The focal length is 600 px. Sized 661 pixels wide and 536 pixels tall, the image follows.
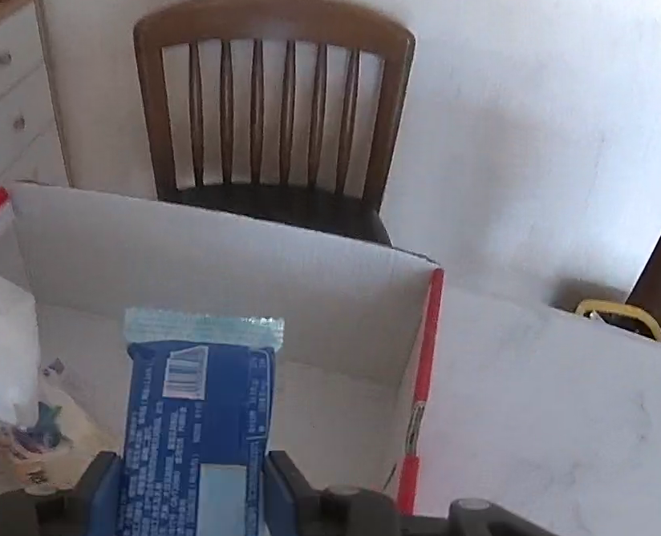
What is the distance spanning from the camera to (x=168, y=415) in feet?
0.47

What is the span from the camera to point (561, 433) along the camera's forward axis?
0.39 m

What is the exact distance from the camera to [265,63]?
3.283ft

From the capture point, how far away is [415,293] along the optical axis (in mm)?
341

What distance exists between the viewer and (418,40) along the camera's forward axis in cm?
97.8

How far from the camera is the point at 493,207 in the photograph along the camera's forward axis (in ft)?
3.87

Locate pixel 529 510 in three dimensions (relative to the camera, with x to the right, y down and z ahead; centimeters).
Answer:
(13.3, 14.7, 34.1)

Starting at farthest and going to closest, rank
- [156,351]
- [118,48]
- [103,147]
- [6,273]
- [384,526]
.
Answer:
[103,147] → [118,48] → [6,273] → [156,351] → [384,526]

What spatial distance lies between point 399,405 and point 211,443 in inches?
9.39

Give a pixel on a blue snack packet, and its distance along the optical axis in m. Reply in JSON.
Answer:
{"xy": [196, 419], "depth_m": 0.145}

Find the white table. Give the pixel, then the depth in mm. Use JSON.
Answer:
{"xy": [569, 419], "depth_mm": 398}

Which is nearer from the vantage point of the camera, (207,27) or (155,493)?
(155,493)

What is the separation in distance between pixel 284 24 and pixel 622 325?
927mm

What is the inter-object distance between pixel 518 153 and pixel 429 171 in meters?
0.18

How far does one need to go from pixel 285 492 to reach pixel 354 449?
0.847 ft

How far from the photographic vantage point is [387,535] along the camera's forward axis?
0.264 ft

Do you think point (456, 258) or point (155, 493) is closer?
point (155, 493)

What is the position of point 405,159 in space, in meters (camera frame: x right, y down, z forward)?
(0.149, -0.208, 1.141)

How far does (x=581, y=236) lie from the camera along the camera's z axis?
3.898ft
